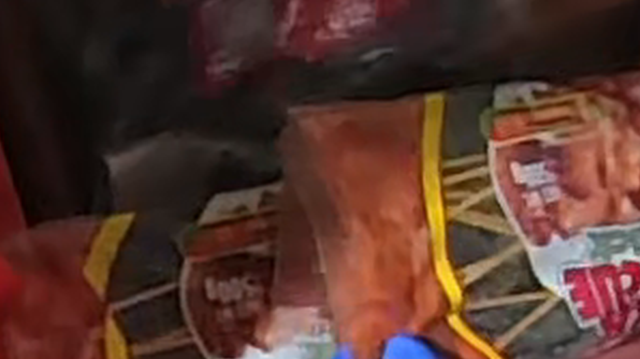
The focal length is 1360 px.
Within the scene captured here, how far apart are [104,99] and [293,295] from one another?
0.300 m

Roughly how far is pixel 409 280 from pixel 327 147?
6.2cm

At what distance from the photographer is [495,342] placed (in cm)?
57.2

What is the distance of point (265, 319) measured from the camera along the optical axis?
0.617 meters

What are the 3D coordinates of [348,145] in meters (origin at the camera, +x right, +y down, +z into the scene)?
(0.011, -0.013, 0.526)

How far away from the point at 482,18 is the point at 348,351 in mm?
228

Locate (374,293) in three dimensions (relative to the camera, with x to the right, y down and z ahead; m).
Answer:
(0.021, 0.044, 0.521)

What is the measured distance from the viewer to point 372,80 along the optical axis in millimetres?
681

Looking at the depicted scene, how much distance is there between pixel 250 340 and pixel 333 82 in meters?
0.145

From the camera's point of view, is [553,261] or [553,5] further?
[553,5]

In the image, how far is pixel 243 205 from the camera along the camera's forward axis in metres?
0.632

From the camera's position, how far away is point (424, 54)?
2.230 ft

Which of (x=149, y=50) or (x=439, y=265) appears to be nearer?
(x=439, y=265)

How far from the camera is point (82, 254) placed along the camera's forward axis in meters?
0.595

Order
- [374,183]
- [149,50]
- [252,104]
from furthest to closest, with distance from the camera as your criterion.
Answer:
[149,50] > [252,104] > [374,183]

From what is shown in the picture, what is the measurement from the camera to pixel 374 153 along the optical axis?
0.530 meters

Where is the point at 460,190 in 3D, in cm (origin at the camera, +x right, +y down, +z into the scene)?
(5.9, 0.5, 57.3)

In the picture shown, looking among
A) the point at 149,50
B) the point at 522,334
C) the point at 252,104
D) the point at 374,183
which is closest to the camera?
the point at 374,183

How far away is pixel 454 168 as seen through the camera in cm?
57.5

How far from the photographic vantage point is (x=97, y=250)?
0.599 metres

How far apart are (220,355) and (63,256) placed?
0.268 feet

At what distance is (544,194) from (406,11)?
0.131 meters

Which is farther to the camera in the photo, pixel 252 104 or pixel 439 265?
pixel 252 104
